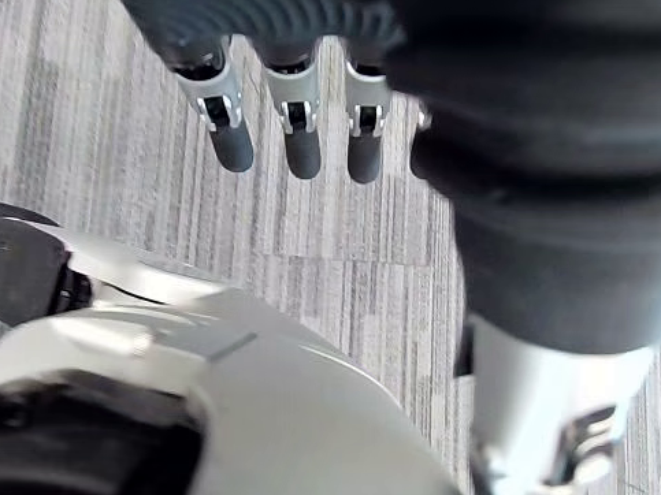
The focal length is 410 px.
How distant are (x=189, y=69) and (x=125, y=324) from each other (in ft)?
0.24

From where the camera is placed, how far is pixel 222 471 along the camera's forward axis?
82 mm

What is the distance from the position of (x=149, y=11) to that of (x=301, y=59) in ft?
0.23

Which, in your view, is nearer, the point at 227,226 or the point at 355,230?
the point at 227,226

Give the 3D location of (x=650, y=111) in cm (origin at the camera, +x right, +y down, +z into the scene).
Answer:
(2.8, -1.2, 3.5)

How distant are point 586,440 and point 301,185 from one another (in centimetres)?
57.6

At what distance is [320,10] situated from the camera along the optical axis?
65mm

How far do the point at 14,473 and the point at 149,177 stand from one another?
0.54 meters

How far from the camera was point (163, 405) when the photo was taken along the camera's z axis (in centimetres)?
9.6

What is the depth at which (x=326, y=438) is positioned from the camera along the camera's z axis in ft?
0.32

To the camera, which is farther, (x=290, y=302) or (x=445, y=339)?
(x=445, y=339)

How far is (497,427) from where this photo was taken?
9.5cm

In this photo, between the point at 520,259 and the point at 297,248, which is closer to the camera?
the point at 520,259

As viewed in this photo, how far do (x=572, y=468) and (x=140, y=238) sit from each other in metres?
0.55

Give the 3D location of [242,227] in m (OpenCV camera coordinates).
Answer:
(-0.125, -0.029, 0.602)

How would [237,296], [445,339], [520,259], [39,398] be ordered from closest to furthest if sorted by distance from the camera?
1. [520,259]
2. [39,398]
3. [237,296]
4. [445,339]

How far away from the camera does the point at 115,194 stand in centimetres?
54.2

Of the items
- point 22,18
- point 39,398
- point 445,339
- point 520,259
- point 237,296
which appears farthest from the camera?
point 445,339

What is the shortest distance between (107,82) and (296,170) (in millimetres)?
467

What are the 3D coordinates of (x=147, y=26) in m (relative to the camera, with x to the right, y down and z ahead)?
(-0.032, -0.039, 0.075)

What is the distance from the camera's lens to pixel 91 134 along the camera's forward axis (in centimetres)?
53.5

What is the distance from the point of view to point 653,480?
0.99 metres

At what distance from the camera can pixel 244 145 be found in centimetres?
18.0
